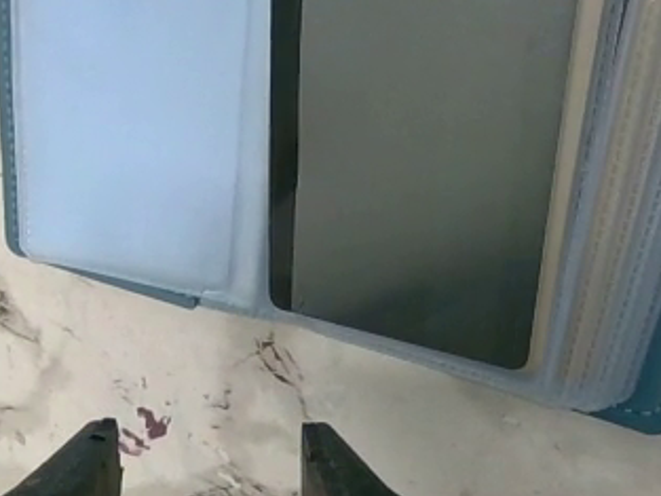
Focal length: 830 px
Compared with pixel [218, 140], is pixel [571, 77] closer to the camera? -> yes
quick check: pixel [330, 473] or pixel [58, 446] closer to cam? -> pixel [330, 473]
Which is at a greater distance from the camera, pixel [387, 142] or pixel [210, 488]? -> pixel [210, 488]
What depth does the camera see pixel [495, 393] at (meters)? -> around 0.173 m
